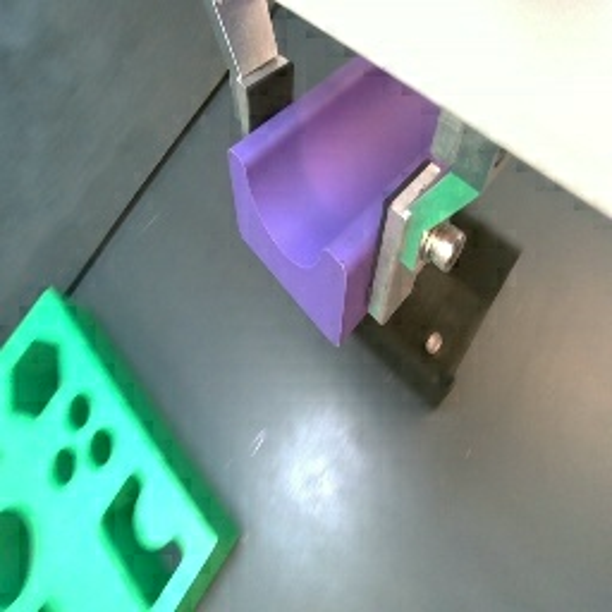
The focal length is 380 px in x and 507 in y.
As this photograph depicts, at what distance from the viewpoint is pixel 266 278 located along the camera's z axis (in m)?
0.346

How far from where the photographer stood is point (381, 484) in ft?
0.932

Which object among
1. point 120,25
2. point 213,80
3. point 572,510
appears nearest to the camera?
point 572,510

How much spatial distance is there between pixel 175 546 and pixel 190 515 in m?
0.059

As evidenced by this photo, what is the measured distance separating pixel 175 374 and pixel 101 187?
16.6cm

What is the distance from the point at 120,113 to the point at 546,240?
402 millimetres

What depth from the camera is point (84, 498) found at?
27.4 centimetres

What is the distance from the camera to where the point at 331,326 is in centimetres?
13.2

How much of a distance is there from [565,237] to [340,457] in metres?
0.227

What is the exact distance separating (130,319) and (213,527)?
0.597ft

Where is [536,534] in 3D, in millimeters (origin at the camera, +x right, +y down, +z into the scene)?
(165, 117, 257)

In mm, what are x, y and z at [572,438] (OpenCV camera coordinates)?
(197, 70, 267)

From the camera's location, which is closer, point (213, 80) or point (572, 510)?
point (572, 510)

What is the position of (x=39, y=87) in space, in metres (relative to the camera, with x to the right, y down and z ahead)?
(-0.238, -0.153, 0.341)

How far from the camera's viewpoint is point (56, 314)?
0.321 meters

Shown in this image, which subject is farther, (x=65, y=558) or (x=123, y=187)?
(x=123, y=187)

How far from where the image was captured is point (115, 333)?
0.363 metres

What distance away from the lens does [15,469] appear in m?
0.291

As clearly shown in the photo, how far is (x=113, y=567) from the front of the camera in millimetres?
258

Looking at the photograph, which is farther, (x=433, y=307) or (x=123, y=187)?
(x=123, y=187)

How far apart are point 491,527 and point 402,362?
11.0 cm

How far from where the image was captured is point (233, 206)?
0.372 metres

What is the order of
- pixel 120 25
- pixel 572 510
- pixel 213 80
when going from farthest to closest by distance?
1. pixel 213 80
2. pixel 120 25
3. pixel 572 510
